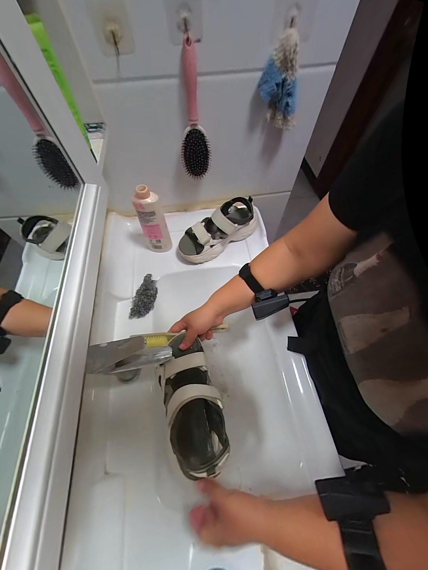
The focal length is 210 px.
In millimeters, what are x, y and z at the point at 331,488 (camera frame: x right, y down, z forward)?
(138, 239, 252)

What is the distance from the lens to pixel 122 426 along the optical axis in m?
0.433

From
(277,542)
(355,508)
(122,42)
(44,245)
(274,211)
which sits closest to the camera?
(355,508)

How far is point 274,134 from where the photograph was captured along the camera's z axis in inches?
20.76

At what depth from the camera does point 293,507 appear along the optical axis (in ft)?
0.924

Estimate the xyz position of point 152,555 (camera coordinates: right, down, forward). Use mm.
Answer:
(-100, 439, 348)

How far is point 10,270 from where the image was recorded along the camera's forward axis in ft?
4.477

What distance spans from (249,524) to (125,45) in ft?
2.411

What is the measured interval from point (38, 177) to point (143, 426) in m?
0.639

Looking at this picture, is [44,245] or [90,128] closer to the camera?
[90,128]

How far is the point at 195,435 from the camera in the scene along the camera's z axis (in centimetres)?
37.1

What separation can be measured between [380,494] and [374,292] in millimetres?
227

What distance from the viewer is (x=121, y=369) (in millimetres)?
374

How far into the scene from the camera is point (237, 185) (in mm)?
639

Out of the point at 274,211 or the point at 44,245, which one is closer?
the point at 44,245

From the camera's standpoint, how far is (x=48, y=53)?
24.0cm

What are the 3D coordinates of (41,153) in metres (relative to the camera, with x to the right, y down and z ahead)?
(-0.358, -0.275, 0.446)

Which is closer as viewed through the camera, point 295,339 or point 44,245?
point 295,339

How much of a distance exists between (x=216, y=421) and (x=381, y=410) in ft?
0.781

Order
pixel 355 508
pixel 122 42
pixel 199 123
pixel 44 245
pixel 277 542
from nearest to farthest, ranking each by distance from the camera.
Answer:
pixel 355 508
pixel 277 542
pixel 122 42
pixel 199 123
pixel 44 245

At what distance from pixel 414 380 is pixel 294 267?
0.719 feet

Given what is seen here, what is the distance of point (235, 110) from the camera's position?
18.50 inches

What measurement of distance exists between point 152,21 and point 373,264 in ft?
1.537
